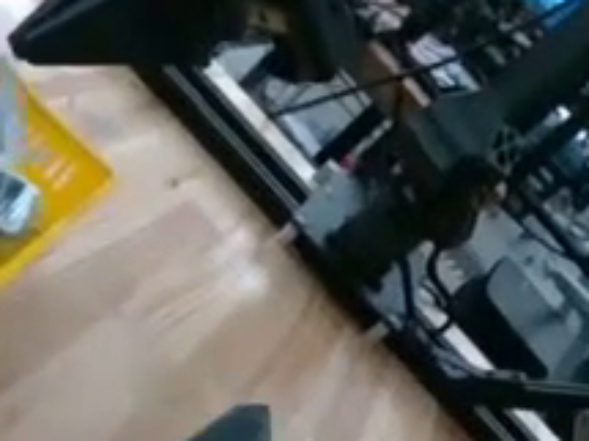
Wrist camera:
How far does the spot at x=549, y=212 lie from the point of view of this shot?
71.1 inches.
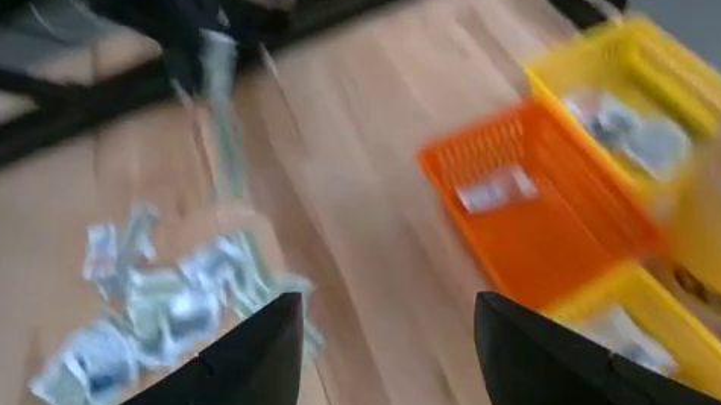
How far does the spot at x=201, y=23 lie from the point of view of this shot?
9.5 inches.
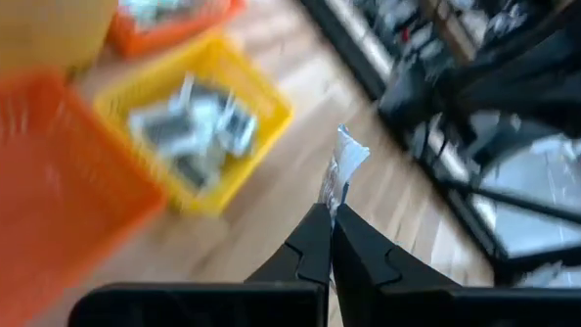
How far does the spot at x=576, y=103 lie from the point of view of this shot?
6.7 inches.
